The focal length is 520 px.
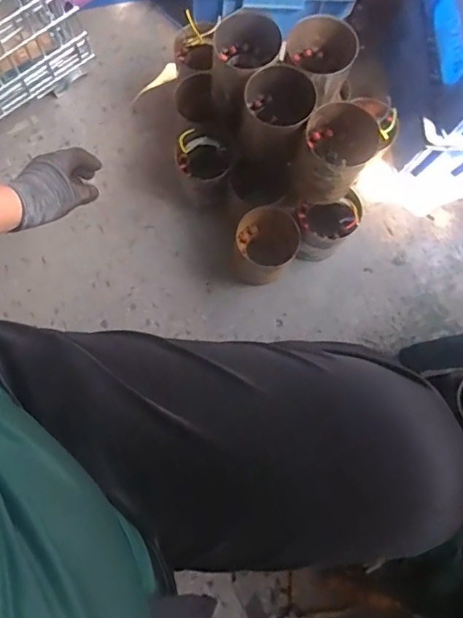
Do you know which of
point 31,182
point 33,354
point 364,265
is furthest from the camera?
point 364,265

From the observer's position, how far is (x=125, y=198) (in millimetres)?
890

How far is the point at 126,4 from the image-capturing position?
93.5 cm

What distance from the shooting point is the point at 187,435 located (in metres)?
0.39

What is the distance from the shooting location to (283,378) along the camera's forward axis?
41.7 cm

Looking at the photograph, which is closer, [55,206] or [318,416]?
[318,416]

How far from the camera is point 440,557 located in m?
0.79

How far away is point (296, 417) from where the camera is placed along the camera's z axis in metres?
0.39

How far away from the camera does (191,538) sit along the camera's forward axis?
422 mm

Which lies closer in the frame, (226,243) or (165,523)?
(165,523)

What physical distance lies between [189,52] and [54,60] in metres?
0.22

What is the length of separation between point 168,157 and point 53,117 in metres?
0.23

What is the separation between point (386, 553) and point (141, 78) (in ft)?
2.72

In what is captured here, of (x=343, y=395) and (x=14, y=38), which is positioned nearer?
(x=343, y=395)

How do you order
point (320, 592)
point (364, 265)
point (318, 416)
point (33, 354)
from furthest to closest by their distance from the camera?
point (364, 265) > point (320, 592) > point (33, 354) > point (318, 416)

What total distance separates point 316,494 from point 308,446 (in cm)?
3.2

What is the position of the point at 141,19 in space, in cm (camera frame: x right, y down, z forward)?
(-17.4, -55.2, 93.0)

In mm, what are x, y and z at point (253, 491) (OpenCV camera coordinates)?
(13, 126, 390)

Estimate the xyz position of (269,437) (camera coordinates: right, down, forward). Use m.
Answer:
(0.024, 0.089, 0.391)

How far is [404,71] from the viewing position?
2.769 ft

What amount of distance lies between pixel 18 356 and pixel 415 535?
33.1cm

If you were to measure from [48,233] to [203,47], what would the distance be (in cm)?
40.7

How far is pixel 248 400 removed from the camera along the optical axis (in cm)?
40.3
